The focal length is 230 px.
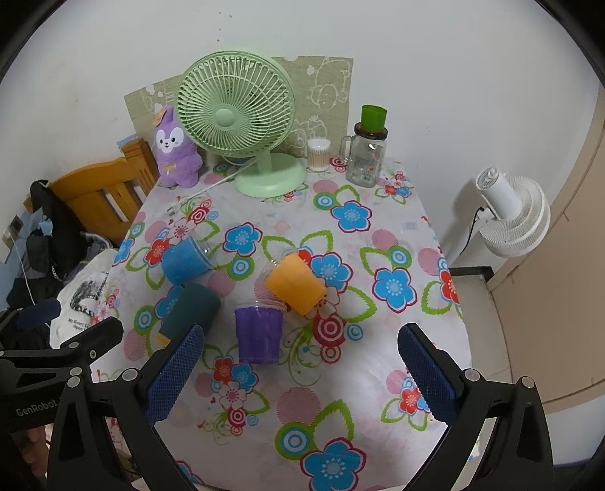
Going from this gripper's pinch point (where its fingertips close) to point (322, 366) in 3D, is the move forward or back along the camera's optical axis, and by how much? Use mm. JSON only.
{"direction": "forward", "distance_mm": 173}

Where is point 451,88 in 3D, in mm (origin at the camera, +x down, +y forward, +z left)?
(-451, 392, -398)

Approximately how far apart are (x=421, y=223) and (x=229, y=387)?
18.74 inches

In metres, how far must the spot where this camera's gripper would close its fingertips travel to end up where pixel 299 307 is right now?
0.190

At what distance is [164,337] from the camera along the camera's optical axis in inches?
10.56

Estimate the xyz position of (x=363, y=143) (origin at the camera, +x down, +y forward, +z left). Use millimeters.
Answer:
(-242, 434, -132)

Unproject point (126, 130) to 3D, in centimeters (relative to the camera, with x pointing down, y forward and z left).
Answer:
(-38.2, 47.0, 51.9)

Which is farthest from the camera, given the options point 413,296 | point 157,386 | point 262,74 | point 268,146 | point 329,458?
point 268,146

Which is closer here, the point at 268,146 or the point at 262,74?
the point at 262,74

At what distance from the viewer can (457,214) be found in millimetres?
770

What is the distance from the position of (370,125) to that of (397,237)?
9.33 inches

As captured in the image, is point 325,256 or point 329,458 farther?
point 325,256

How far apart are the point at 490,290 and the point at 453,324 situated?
1.230m

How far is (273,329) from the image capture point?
0.930 ft

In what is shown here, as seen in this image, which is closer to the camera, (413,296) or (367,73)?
(413,296)

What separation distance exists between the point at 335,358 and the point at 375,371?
0.062 m

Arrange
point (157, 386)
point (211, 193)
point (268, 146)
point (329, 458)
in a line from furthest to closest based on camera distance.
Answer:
point (211, 193)
point (268, 146)
point (329, 458)
point (157, 386)

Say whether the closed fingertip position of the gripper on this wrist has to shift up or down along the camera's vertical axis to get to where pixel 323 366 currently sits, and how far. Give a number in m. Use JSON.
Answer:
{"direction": "down", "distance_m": 0.115}

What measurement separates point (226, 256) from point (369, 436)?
38.0cm

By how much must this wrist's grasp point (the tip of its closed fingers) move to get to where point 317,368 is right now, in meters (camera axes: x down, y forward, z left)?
(0.118, 0.171, -0.022)

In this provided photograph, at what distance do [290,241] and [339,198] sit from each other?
6.29 inches

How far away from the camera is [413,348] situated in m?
0.092

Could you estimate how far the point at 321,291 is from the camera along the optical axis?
1.041ft

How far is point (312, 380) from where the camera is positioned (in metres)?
0.290

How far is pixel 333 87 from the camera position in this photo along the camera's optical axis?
442 mm

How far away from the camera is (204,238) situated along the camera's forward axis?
1.461 feet

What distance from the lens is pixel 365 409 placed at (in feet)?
0.856
